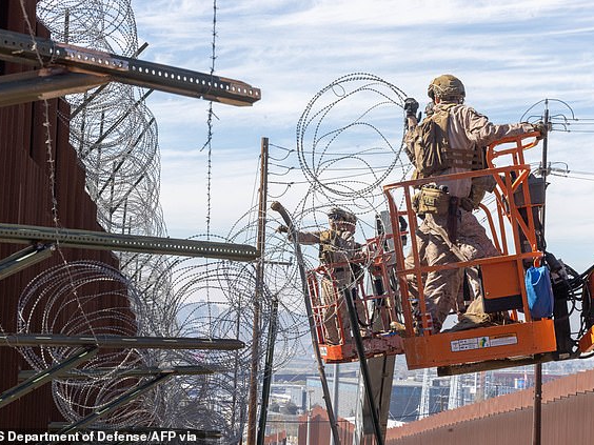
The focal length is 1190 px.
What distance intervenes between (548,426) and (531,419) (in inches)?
14.6

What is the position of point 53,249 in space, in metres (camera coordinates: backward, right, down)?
(-6.29, -1.29, 0.14)

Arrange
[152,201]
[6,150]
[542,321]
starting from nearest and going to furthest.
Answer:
[542,321] → [6,150] → [152,201]

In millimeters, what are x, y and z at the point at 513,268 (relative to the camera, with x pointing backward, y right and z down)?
(-9258, 1686, 361)

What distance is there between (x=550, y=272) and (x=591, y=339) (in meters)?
0.61

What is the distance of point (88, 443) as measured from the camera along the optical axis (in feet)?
34.6

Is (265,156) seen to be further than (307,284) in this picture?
Yes

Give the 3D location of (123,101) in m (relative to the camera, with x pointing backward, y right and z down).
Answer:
(-12.09, -1.76, -1.23)

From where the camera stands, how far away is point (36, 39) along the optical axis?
12.8 ft

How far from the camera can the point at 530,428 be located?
23.0 metres

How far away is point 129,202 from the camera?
48.1 feet

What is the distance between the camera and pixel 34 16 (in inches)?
483

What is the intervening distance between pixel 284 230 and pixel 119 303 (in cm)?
861

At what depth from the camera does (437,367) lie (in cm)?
950

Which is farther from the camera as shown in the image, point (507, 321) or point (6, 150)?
point (6, 150)

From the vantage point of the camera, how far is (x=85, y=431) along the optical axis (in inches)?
425

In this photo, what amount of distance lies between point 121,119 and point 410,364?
4718mm

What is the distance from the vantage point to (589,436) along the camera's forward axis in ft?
68.5

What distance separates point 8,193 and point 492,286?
5.27m

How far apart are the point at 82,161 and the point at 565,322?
24.8ft

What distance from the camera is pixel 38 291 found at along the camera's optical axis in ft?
43.8

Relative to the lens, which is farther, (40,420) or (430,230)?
(40,420)

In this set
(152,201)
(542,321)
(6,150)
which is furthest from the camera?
(152,201)
